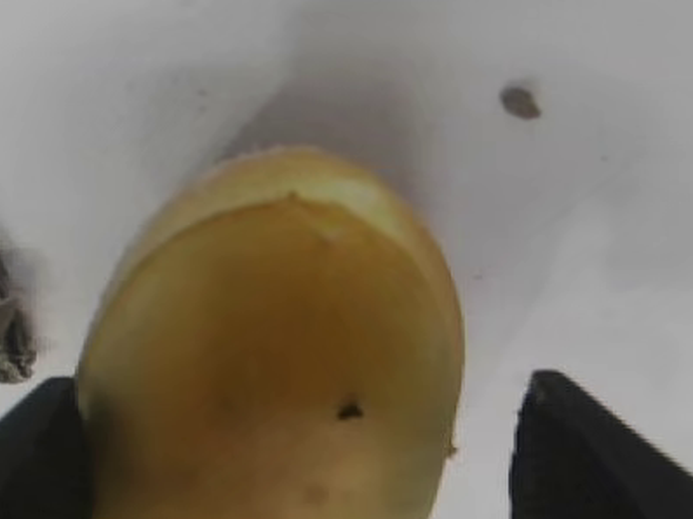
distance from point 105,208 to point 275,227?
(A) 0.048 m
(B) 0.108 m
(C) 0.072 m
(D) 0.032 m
C
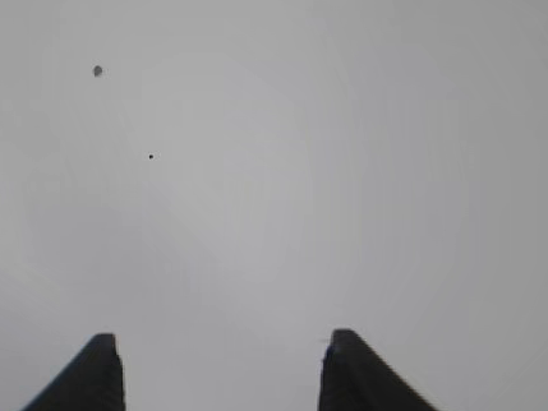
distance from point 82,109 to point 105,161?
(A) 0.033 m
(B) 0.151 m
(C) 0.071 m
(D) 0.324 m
A
